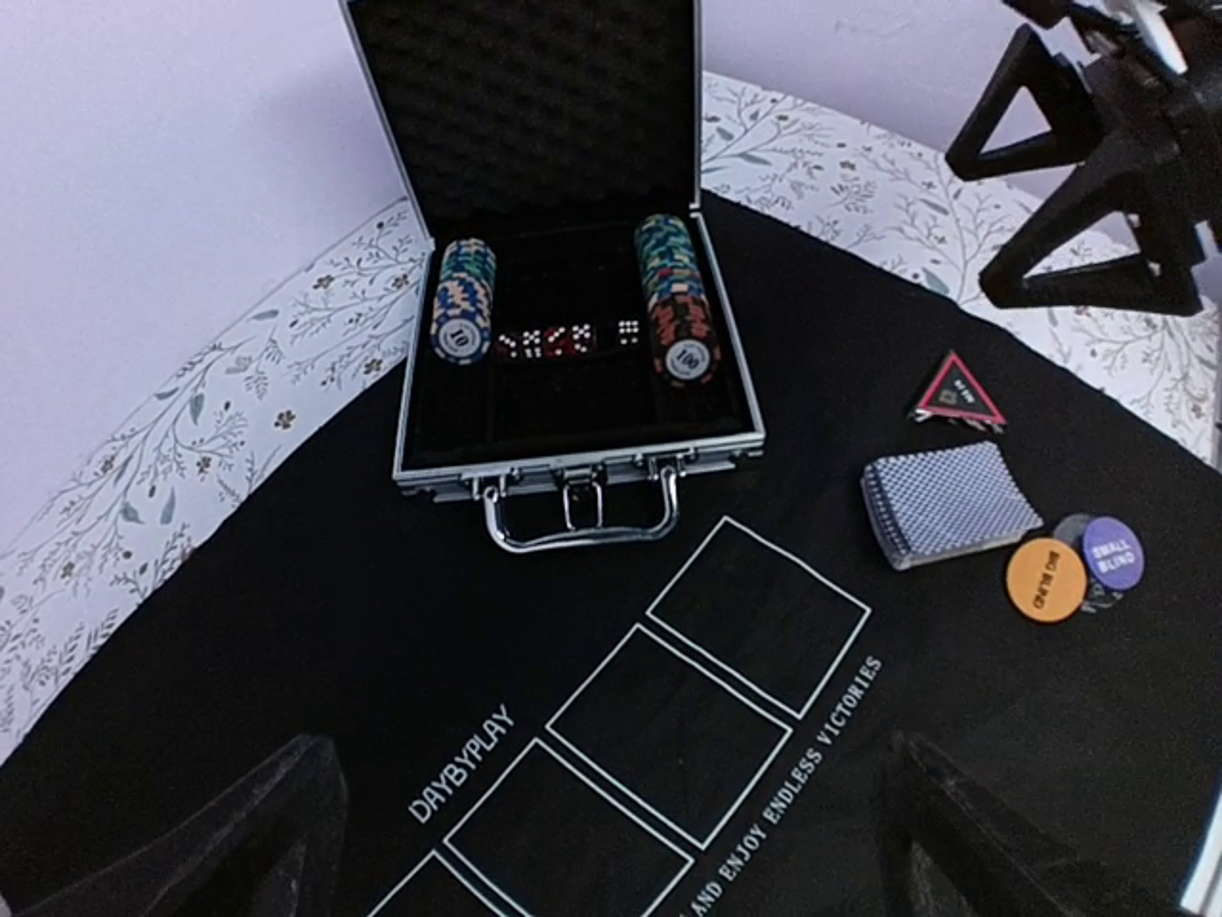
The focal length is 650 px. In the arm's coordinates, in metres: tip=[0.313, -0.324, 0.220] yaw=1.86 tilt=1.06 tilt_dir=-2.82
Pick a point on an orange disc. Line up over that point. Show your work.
Orange disc: pixel (1045, 577)
Where the gripper would land: (638, 827)
Offset right in the picture: about 0.230 m
Offset up in the picture: about 0.105 m
Picture right, in the arm's axes = (cos(yaw), sin(yaw)) = (cos(1.86), sin(1.86)) = (-0.285, 0.958)
Picture up, in the arm's axes = (-sin(yaw), cos(yaw)) = (-0.958, -0.285)
Move = offset right * picture right + offset up * picture up = 0.230 * (-0.285, 0.958) + 0.105 * (-0.958, -0.285) = (-0.166, 0.190) m
Target = tip + move = (0.313, -0.324) + (-0.166, 0.190) = (0.147, -0.134) m
Length of the move = sqrt((-0.166)^2 + 0.190^2) = 0.252 m
Lined up already (within 0.02 m)? 0.252 >= 0.02, so no
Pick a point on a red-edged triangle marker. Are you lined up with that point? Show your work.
Red-edged triangle marker: pixel (951, 396)
Where the gripper would land: (638, 827)
Offset right in the picture: about 0.205 m
Offset up in the picture: about 0.231 m
Picture right, in the arm's axes = (cos(yaw), sin(yaw)) = (cos(1.86), sin(1.86)) = (-0.285, 0.958)
Picture up, in the arm's axes = (-sin(yaw), cos(yaw)) = (-0.958, -0.285)
Move = offset right * picture right + offset up * picture up = 0.205 * (-0.285, 0.958) + 0.231 * (-0.958, -0.285) = (-0.280, 0.131) m
Target = tip + move = (0.313, -0.324) + (-0.280, 0.131) = (0.033, -0.193) m
Length of the move = sqrt((-0.280)^2 + 0.131^2) = 0.309 m
Lined up (within 0.02 m)? 0.309 >= 0.02, so no
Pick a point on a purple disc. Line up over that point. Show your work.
Purple disc: pixel (1114, 554)
Where the gripper would land: (638, 827)
Offset right in the picture: about 0.282 m
Offset up in the picture: about 0.110 m
Picture right, in the arm's axes = (cos(yaw), sin(yaw)) = (cos(1.86), sin(1.86)) = (-0.285, 0.958)
Picture up, in the arm's axes = (-sin(yaw), cos(yaw)) = (-0.958, -0.285)
Move = offset right * picture right + offset up * picture up = 0.282 * (-0.285, 0.958) + 0.110 * (-0.958, -0.285) = (-0.186, 0.239) m
Target = tip + move = (0.313, -0.324) + (-0.186, 0.239) = (0.127, -0.085) m
Length of the move = sqrt((-0.186)^2 + 0.239^2) = 0.303 m
Lined up already (within 0.02 m)? 0.303 >= 0.02, so no
